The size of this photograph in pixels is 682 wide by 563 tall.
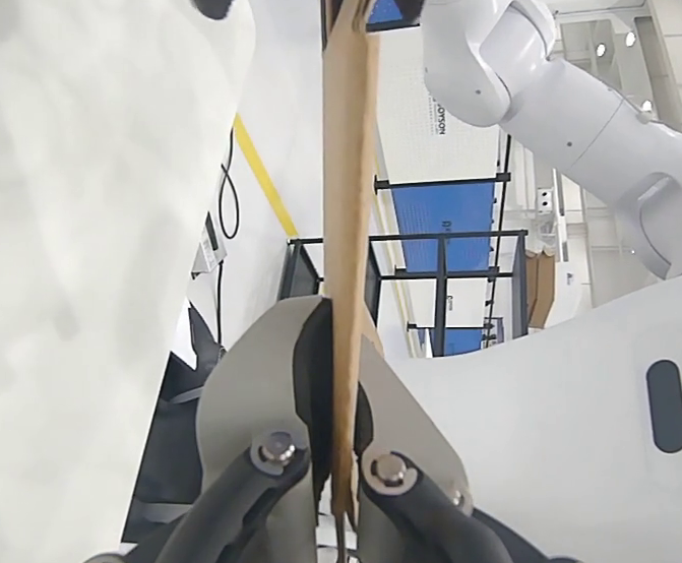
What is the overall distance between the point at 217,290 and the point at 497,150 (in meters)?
2.81

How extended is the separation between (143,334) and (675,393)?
40.8 cm

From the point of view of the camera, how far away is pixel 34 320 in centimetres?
28.4

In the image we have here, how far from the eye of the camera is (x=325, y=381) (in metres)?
0.12

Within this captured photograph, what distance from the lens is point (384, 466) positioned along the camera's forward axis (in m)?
0.09

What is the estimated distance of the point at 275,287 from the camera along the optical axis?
2215 millimetres

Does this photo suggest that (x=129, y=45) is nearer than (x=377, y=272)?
Yes

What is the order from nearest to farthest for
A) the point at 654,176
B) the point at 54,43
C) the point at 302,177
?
1. the point at 54,43
2. the point at 654,176
3. the point at 302,177

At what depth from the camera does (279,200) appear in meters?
2.25

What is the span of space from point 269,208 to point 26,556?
1972 millimetres

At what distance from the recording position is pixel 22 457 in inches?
10.49

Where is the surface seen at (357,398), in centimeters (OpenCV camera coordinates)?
(0.4, 2.6, 10.7)

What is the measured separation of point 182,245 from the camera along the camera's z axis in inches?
18.03

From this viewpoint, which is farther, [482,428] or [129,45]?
[482,428]

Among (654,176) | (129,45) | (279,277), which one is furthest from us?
(279,277)

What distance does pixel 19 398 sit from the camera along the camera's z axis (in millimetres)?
269

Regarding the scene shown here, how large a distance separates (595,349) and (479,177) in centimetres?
369.4

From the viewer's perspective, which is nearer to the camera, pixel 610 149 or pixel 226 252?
pixel 610 149

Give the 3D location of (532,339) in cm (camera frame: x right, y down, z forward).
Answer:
(18.7, 5.7, 47.2)

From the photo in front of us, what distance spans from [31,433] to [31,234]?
0.387ft

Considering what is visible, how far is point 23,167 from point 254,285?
1.71 meters

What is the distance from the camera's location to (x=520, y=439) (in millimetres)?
408

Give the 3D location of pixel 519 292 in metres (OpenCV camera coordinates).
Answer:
(0.730, 0.043, 1.992)
